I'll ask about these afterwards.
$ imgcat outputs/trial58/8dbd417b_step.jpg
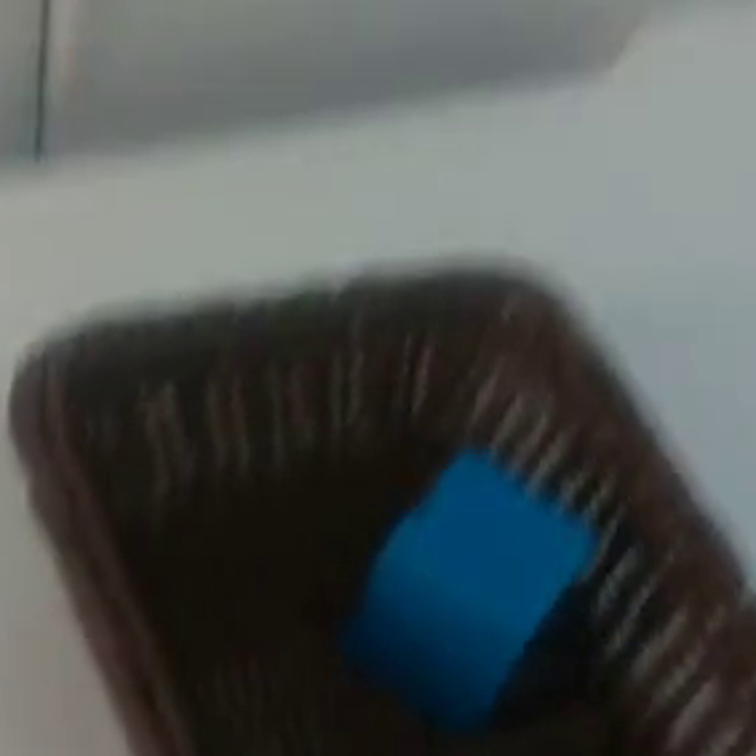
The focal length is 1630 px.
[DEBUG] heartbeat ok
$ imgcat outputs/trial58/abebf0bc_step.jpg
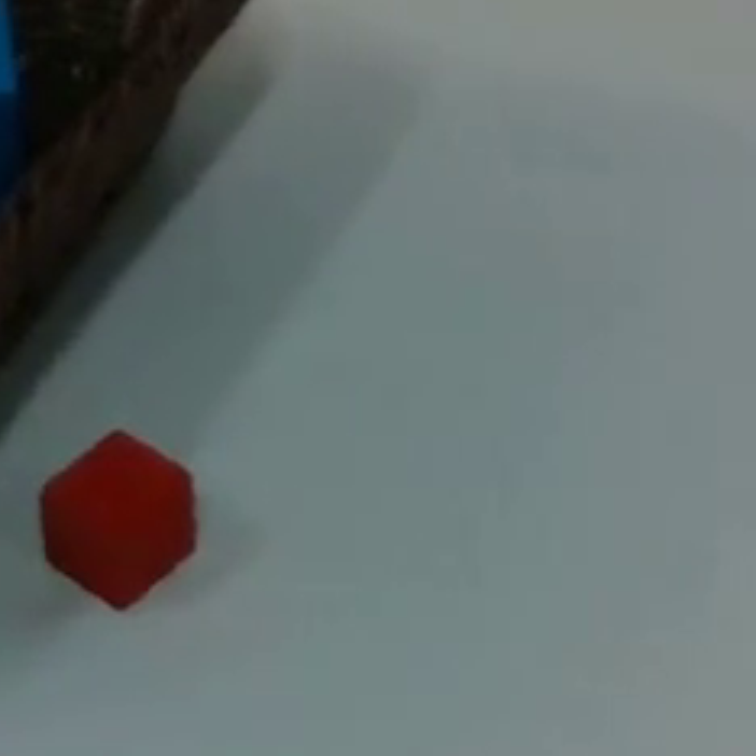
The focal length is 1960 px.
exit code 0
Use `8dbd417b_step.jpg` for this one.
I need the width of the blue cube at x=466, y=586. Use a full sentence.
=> The real-world width of the blue cube at x=466, y=586 is close to 0.050 meters.
